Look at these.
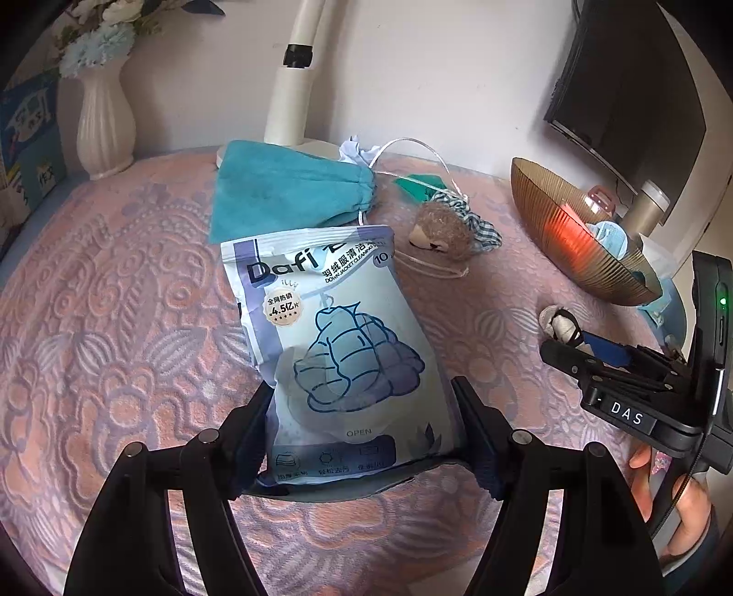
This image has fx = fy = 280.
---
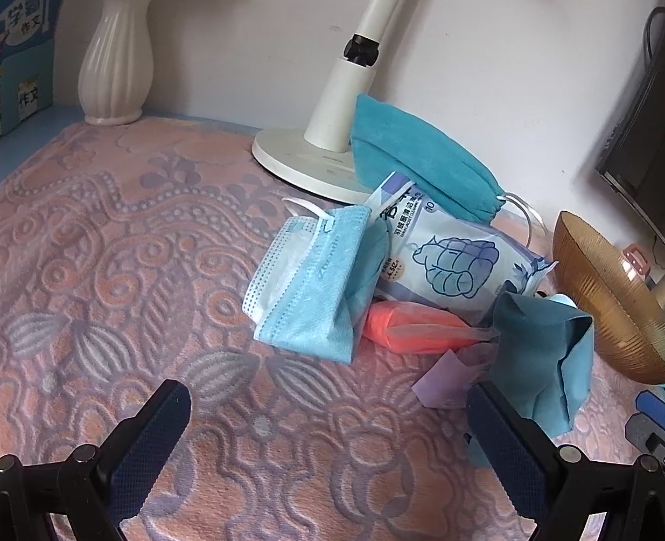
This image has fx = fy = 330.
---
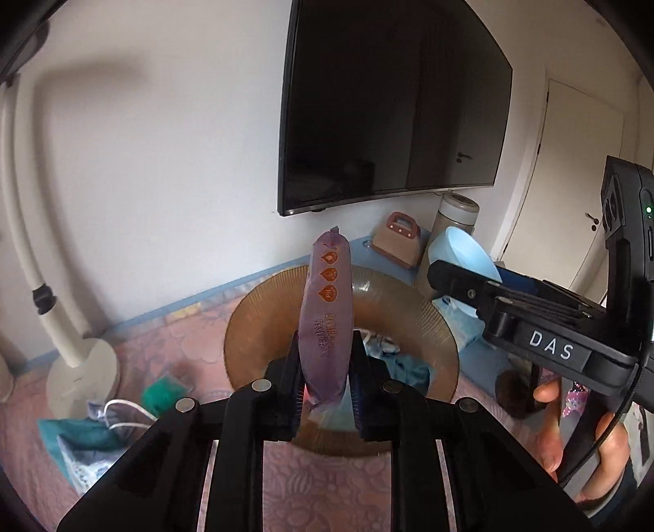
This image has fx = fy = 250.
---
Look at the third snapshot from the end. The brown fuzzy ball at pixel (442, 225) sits 202 mm from the camera.
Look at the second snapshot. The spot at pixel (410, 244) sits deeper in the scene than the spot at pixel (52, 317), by 99 mm.
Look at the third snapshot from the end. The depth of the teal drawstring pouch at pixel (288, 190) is 187 mm.
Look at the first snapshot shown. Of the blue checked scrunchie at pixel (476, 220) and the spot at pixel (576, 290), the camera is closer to the blue checked scrunchie at pixel (476, 220).
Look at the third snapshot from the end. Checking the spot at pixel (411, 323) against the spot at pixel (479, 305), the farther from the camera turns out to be the spot at pixel (479, 305).
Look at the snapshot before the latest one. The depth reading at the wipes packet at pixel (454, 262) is 202 mm.
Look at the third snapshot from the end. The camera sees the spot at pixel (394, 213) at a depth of 252 mm.
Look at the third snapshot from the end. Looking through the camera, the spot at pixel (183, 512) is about 76 mm away.
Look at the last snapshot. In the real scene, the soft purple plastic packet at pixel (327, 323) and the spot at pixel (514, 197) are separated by 2360 mm, point to point.
